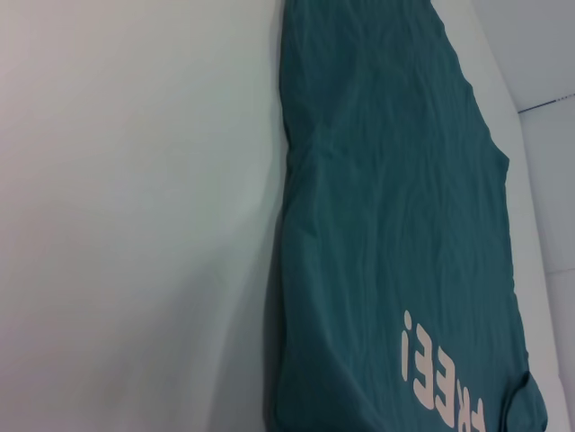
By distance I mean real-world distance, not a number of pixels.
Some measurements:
dist the spot at (298, 49) to the spot at (513, 152): 765 millimetres
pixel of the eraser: not in this picture
blue shirt (x, y): (386, 226)
